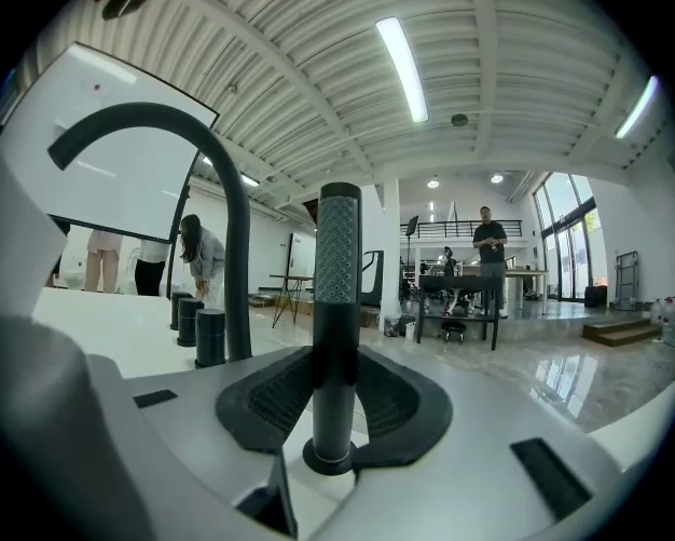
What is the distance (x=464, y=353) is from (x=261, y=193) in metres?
5.14

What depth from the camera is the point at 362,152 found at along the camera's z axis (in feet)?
7.88

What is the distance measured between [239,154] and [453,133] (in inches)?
141.06

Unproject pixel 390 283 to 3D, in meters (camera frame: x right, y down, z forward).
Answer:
(0.822, 0.202, 2.431)

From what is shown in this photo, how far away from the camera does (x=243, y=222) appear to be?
6.20 inches

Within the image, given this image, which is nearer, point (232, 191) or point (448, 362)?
point (232, 191)

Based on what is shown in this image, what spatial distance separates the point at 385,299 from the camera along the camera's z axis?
7.940ft

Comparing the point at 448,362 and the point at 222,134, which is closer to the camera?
the point at 448,362

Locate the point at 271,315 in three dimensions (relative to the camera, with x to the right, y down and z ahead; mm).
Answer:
(-1249, 860, 2893)

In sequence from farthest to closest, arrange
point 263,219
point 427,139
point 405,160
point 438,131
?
point 263,219 → point 405,160 → point 427,139 → point 438,131

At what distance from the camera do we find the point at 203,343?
17.8cm

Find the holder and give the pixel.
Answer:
(330, 456)

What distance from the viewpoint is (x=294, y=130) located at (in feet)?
6.48

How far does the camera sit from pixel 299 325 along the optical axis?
2.48m

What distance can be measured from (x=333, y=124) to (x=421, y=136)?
1346 mm

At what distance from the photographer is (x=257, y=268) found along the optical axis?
4.43 m

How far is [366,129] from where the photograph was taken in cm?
191.7

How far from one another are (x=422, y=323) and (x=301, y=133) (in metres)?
3.31
